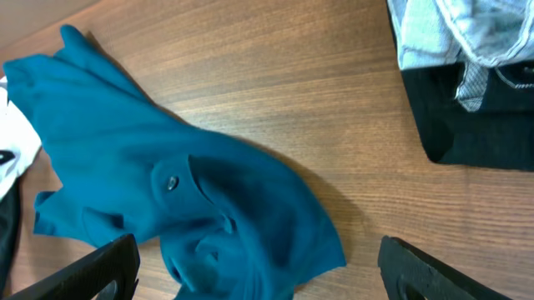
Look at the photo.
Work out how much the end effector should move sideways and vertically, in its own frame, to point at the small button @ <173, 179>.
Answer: Shift 0.069 meters to the left and 0.034 meters down.
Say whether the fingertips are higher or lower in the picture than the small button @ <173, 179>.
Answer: In the picture, the fingertips appear lower than the small button @ <173, 179>.
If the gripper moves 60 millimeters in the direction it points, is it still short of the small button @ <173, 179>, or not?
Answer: Yes
